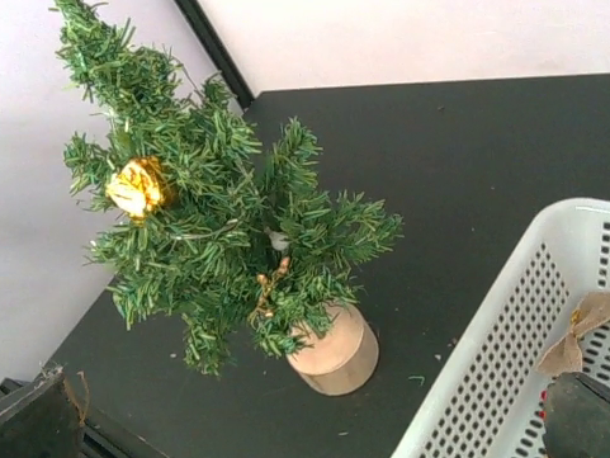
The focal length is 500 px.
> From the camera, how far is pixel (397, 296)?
596 mm
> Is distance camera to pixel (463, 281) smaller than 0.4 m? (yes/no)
No
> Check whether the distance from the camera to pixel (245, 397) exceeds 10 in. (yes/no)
Yes
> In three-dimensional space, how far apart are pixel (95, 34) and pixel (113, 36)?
11 mm
